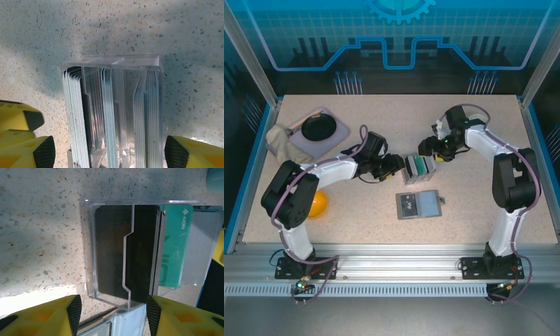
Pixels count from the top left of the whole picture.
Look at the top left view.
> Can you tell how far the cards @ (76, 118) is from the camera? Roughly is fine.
The cards @ (76, 118) sits about 14 cm away.
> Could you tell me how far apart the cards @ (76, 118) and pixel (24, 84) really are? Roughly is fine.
Roughly 20 cm in a straight line.
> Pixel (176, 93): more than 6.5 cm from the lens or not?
yes
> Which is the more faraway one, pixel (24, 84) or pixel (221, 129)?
Pixel (24, 84) is more distant.
